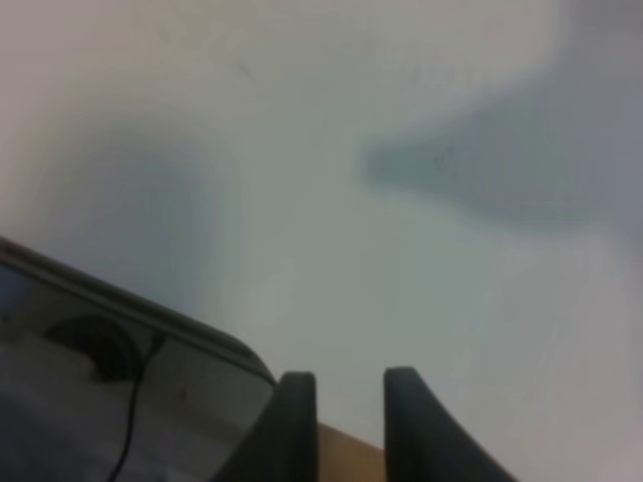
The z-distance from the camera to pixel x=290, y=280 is 334 millimeters.
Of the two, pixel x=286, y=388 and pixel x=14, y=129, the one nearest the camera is pixel x=286, y=388.
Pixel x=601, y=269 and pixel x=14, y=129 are 320 millimeters apart.
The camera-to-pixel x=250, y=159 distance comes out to 325 millimeters.
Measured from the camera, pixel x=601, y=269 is 329 millimeters away.
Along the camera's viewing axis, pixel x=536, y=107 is 318 millimeters out.
